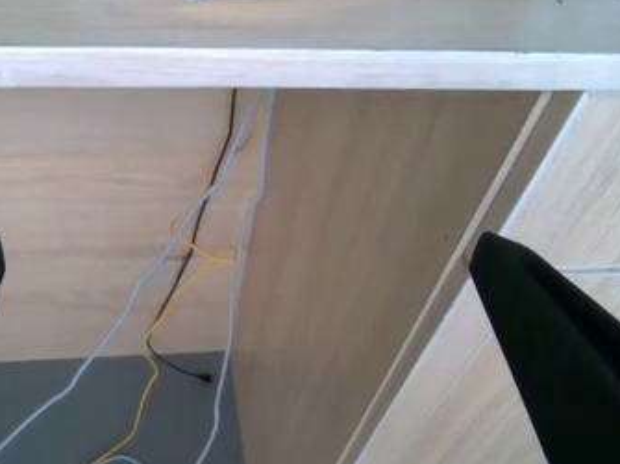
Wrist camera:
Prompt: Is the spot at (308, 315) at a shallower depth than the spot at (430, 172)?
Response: No.

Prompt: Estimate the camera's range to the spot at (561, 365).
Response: 0.106 m.

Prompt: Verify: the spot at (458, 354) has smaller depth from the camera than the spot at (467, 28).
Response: No.

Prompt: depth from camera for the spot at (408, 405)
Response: 0.505 m.

